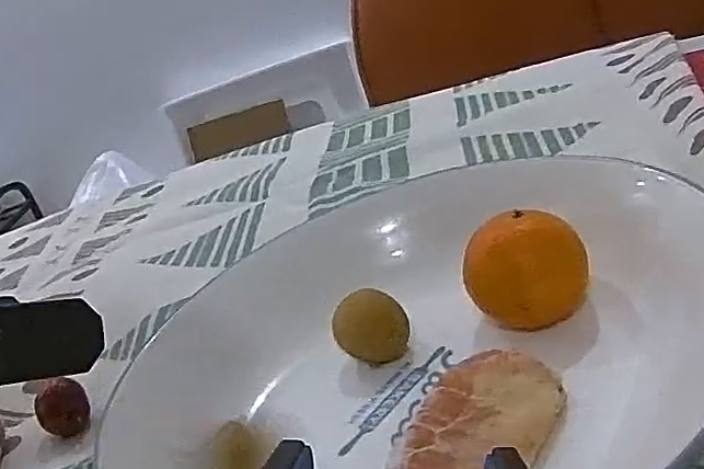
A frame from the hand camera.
Which sits in front relative to the camera, the red fruit at [62, 405] or the white plate?
A: the white plate
B: the red fruit
A
How much jaw opening does the orange at [524, 262] require?
A: 2.6 cm
B: 6.8 cm
C: 4.2 cm
C
